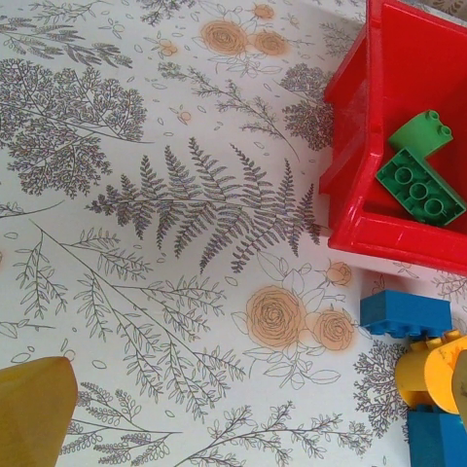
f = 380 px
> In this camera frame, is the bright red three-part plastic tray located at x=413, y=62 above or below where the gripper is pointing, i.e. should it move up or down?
Up.
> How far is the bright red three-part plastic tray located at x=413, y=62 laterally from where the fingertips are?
12.4cm right.
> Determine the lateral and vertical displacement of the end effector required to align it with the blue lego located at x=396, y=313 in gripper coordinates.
8.4cm right and 7.4cm down.
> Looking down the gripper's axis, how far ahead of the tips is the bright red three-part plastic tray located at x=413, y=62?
26.3cm.
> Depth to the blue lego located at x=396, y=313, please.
23.3cm.
